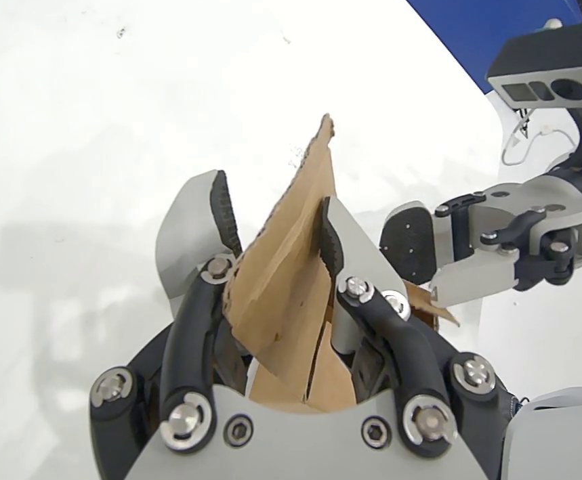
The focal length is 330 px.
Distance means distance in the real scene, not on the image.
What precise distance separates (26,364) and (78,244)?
6.5 cm

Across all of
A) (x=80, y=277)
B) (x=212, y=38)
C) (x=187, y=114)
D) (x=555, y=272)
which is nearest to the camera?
(x=555, y=272)

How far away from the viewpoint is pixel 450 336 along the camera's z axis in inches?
13.27

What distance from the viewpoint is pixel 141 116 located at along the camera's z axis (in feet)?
0.734

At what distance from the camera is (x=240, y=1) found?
29.7cm

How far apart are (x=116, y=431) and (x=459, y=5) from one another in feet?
3.494

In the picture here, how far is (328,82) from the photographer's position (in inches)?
13.14

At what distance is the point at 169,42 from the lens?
24.8cm

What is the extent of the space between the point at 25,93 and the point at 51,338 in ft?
0.481

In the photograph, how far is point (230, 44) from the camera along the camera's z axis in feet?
0.913

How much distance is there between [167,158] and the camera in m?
0.227

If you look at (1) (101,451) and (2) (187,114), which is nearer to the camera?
(1) (101,451)

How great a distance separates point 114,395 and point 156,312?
138 millimetres

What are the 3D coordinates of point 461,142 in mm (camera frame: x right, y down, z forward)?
(251, -142, 452)

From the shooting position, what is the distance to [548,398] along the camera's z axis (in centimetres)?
41.5

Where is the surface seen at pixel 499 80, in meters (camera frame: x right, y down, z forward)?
(0.122, -0.093, 0.173)

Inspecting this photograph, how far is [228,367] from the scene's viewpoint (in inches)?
3.22

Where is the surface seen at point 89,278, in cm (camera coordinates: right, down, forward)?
(-11.5, 2.2, 18.9)

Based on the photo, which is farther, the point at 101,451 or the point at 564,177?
the point at 564,177

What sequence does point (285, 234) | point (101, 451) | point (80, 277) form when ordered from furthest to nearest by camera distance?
point (80, 277)
point (285, 234)
point (101, 451)

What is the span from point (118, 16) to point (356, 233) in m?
0.258

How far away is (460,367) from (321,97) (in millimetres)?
305

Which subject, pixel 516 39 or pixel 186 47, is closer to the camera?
pixel 516 39
